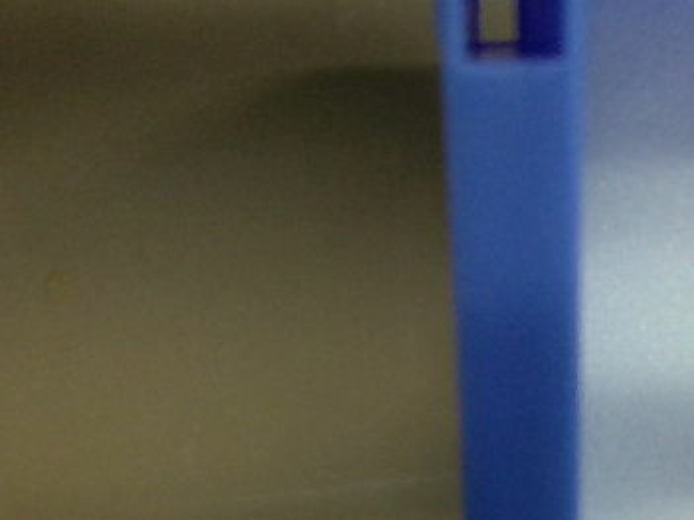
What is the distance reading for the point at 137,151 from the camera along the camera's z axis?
268 mm

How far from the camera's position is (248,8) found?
25.8 centimetres

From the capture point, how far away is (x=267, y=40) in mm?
259

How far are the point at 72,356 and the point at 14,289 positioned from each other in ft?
0.08

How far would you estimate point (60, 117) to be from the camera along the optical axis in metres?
0.27

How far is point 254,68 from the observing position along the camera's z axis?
0.856ft

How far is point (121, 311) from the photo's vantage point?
0.28 metres

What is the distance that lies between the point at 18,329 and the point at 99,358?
0.02 m

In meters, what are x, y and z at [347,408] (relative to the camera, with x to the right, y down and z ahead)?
(0.000, 0.044, 0.274)

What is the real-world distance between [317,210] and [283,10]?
54mm

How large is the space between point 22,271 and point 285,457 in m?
0.09

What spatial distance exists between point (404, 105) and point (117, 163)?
81mm

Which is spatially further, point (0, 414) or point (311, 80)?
point (0, 414)

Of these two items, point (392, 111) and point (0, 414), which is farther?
point (0, 414)

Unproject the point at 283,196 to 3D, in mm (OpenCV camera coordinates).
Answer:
(-17, -18, 266)

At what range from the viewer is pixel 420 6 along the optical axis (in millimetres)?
254

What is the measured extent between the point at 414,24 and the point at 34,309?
5.34 inches

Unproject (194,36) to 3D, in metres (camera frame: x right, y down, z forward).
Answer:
(-0.040, -0.060, 0.261)

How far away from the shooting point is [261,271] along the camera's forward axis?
0.885ft

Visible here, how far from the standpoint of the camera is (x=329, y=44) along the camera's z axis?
10.14 inches
